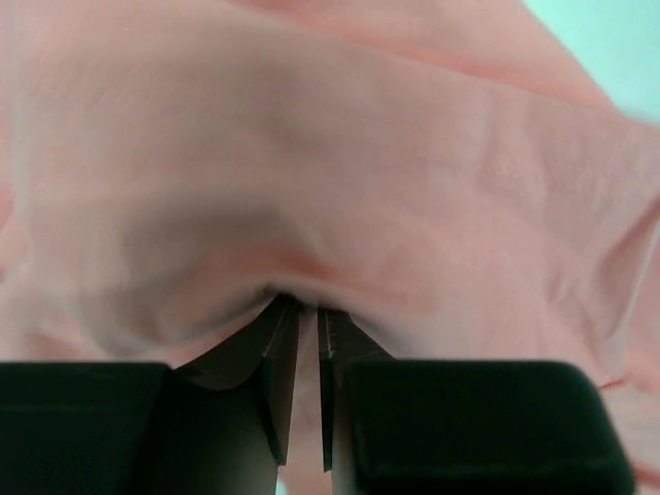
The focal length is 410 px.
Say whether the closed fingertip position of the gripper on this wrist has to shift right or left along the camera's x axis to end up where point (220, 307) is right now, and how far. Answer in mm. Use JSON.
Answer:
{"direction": "left", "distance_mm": 28}

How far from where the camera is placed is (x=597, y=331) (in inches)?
5.86

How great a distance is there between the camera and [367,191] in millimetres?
129

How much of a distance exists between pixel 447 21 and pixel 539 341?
0.114 m

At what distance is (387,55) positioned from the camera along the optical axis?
0.117 m

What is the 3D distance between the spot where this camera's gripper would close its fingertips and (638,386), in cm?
13.5

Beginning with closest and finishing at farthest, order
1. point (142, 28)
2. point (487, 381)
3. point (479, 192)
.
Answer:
point (487, 381)
point (142, 28)
point (479, 192)

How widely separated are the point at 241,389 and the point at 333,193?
0.264ft

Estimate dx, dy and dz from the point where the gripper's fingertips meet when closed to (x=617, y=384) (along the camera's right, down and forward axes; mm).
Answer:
(121, 35, 8)

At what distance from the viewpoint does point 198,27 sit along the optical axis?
0.111m

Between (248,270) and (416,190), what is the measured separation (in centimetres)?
6.0

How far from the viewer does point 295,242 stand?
0.131 meters

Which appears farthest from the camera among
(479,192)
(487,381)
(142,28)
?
(479,192)

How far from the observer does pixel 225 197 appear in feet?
0.408

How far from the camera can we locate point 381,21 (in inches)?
4.43

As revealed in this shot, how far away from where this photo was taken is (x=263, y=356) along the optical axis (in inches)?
3.31

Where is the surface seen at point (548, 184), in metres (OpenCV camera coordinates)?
(0.073, -0.022, 0.130)

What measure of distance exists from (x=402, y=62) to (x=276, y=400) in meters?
0.099

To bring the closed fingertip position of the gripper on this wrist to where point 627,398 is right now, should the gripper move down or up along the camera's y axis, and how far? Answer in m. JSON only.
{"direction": "down", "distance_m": 0.042}

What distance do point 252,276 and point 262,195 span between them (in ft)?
0.089

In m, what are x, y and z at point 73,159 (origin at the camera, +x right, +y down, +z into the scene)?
(-0.074, -0.027, 0.119)

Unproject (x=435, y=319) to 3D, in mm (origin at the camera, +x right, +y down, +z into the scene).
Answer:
(40, 24, 143)

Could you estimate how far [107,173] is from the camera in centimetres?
12.0

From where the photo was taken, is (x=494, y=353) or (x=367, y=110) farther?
(x=494, y=353)

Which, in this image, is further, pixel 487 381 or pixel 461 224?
pixel 461 224

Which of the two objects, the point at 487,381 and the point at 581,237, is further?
the point at 581,237
